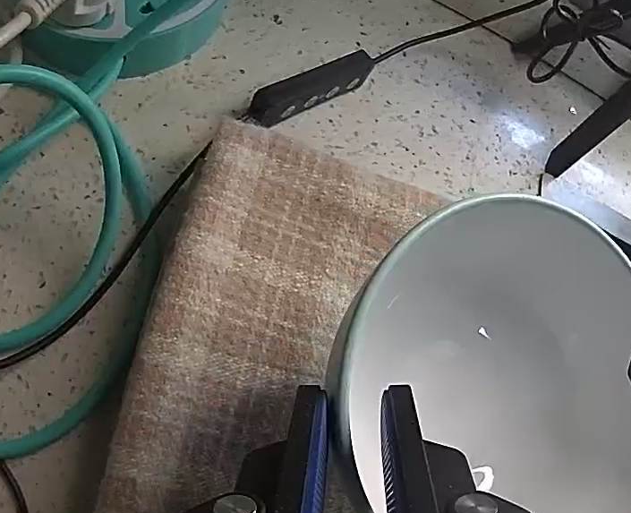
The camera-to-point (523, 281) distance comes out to 16 cm.
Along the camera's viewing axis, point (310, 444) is 10 cm out.
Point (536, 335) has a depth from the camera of 16 cm.
